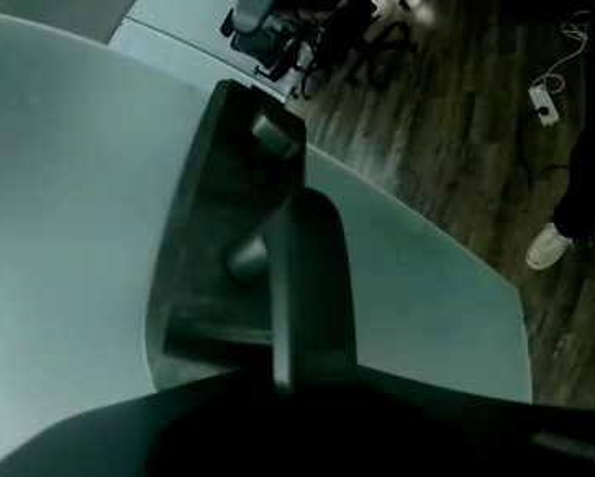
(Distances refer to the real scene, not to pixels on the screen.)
[request] Between pixel (276, 68) and pixel (372, 102), what's the distance?
[reply] 1.3 m
[request] From the camera, how far is pixel (454, 148)?
[reply] 1.0 m
[request] Which sits closer to the camera, pixel (372, 102) or pixel (251, 64), in this frame?
[reply] Pixel (372, 102)
[request] Tell me the distance from the camera to pixel (276, 68).
[reply] 2.3 m
[request] Which of pixel (430, 95) and pixel (225, 64) is at the front, depth-wise?
[reply] Pixel (430, 95)
